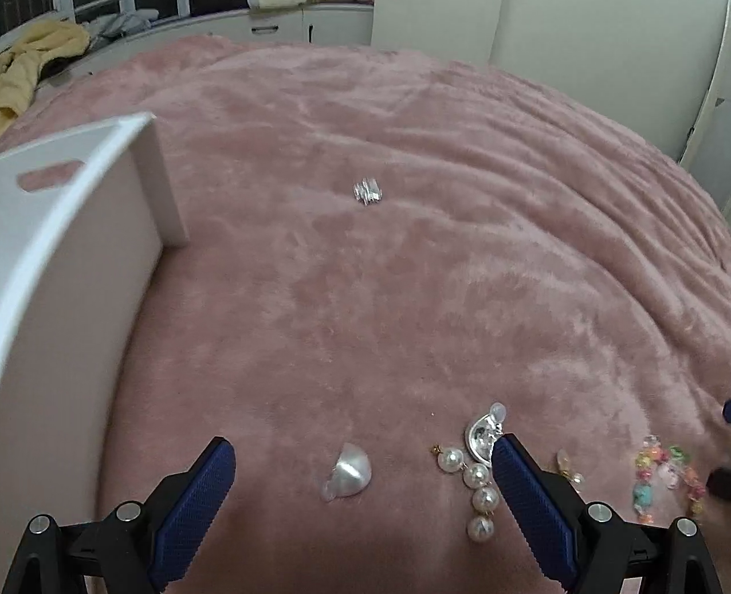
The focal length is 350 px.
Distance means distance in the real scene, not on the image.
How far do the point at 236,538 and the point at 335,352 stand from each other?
0.325 feet

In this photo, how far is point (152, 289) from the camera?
188 mm

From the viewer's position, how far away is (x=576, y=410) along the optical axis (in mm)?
151

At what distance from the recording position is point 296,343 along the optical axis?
172 millimetres

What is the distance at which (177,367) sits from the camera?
0.520 feet

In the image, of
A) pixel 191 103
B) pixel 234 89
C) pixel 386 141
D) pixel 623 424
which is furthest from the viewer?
pixel 234 89

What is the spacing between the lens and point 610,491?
0.404ft

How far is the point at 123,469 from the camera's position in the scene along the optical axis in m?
0.12

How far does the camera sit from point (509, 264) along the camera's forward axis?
209 mm

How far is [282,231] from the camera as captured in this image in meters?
0.22

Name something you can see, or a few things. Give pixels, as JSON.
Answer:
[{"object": "white box", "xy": [22, 317]}]

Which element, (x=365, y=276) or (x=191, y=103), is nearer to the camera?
(x=365, y=276)

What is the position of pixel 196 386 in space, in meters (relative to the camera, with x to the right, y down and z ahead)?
(-0.082, 0.042, 0.153)

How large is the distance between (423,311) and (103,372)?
170 mm

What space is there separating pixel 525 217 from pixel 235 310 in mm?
213

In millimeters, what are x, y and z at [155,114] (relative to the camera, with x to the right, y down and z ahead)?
(-244, -227, 323)

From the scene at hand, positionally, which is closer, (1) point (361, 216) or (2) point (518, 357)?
(2) point (518, 357)

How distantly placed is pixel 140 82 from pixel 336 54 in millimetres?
330
